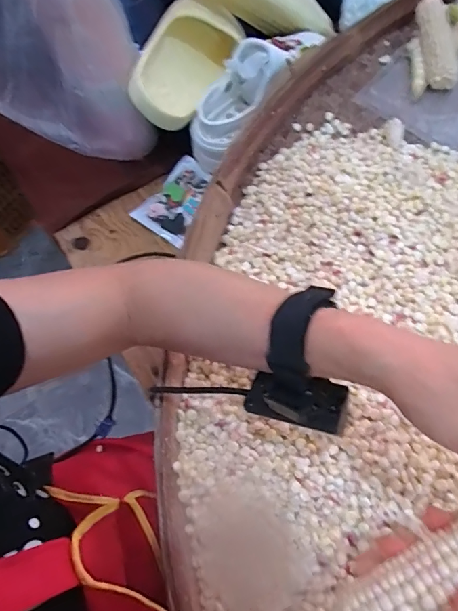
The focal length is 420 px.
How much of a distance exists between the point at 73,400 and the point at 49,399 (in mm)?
60

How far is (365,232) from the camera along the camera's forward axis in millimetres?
460

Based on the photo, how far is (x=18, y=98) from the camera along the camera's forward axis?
0.506 meters

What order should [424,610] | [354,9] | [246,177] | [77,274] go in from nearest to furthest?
[424,610] < [77,274] < [246,177] < [354,9]

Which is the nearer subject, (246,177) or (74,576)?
(74,576)

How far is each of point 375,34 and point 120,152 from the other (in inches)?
14.81

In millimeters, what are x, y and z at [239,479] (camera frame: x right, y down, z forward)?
(13, 153, 373)

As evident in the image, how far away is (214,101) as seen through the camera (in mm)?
559

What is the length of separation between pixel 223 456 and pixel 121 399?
82.1 cm

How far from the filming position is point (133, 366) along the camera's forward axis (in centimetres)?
48.7

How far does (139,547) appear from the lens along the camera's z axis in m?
0.385

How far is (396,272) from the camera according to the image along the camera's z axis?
43.0cm

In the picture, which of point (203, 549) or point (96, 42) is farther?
point (96, 42)

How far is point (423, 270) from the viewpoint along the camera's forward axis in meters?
0.427

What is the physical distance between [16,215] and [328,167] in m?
1.072

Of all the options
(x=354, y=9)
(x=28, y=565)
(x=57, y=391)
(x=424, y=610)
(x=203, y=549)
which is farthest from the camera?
(x=57, y=391)

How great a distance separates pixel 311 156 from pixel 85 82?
10.42 inches

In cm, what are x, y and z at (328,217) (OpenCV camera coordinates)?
(11.8, -10.1, 47.5)

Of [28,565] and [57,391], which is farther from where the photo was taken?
[57,391]

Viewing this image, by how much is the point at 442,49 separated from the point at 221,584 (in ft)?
2.081

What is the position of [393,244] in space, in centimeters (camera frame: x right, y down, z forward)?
(18.3, -6.6, 44.6)

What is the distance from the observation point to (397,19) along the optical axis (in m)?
0.550

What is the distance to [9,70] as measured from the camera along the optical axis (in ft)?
1.557
